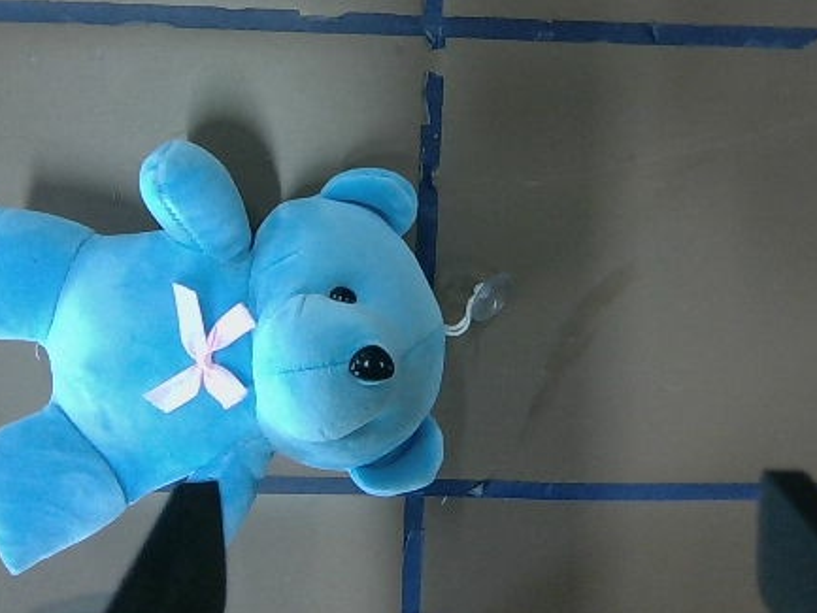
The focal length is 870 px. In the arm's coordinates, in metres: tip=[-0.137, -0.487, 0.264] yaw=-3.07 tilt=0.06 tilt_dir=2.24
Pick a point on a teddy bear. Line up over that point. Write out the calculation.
Teddy bear: at (204, 353)
Going straight down, the gripper lands at: (426, 211)
Error right in the image ≈ -0.099 m
Error up in the image ≈ -0.048 m
Image right, in the arm's axes = (cos(yaw), sin(yaw)) = (cos(-3.07), sin(-3.07)) = (-0.997, -0.072)
Image up, in the arm's axes = (-sin(yaw), cos(yaw)) = (0.072, -0.997)
Move = error right × image right + error up × image up = -0.099 × (-0.997, -0.072) + (-0.048) × (0.072, -0.997) = (0.095, 0.055) m
Goal = tip + move = (-0.137, -0.487) + (0.095, 0.055) = (-0.042, -0.432) m
Length of the move = √(0.095² + 0.055²) = 0.110 m
Lined up before moving (within 0.02 m)? 0.110 ≥ 0.02, so no
